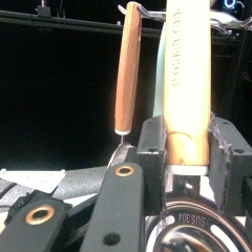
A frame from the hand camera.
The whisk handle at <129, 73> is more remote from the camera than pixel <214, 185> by 0.124 m.
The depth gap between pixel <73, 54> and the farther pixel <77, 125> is 0.184 m.
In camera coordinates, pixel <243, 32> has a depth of 1.196 m.
